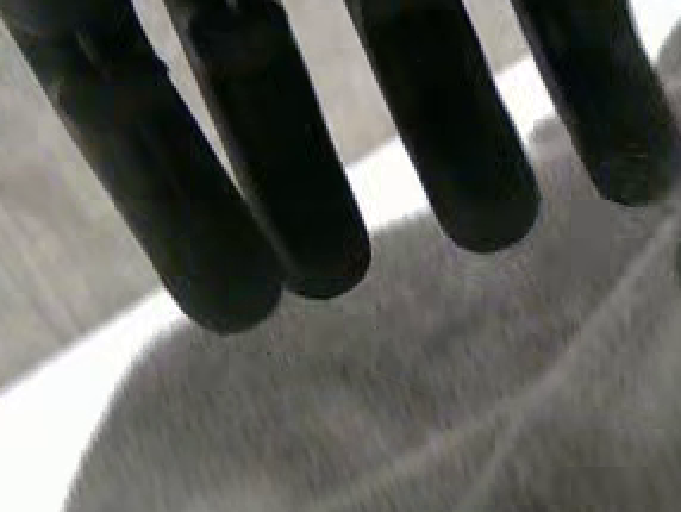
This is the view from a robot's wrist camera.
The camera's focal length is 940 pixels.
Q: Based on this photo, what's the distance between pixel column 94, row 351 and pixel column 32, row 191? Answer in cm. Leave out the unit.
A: 11.9
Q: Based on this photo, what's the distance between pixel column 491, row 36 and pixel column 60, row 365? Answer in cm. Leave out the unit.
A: 47.7
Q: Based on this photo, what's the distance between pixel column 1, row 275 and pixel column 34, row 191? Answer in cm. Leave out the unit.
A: 6.2
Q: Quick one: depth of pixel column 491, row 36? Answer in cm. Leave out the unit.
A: 87.6
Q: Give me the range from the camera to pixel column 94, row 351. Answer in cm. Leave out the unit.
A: 67.1
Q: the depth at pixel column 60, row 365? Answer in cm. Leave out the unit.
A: 67.7
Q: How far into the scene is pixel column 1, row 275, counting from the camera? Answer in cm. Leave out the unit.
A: 68.4
